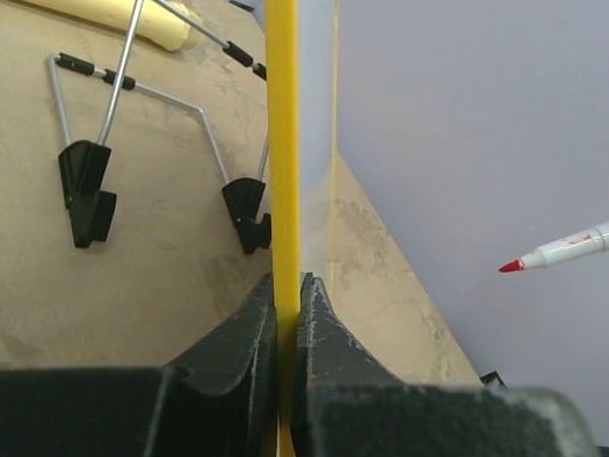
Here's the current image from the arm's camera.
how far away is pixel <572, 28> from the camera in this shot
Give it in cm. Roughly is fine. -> 57 cm from the camera.
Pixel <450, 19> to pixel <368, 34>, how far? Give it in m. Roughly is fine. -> About 0.13 m.
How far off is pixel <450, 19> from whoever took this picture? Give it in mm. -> Roughly 642 mm from the viewpoint.
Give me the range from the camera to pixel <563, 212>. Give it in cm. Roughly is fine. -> About 60 cm from the camera.
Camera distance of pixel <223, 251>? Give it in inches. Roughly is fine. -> About 15 in from the camera.
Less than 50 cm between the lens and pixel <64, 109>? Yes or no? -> Yes.
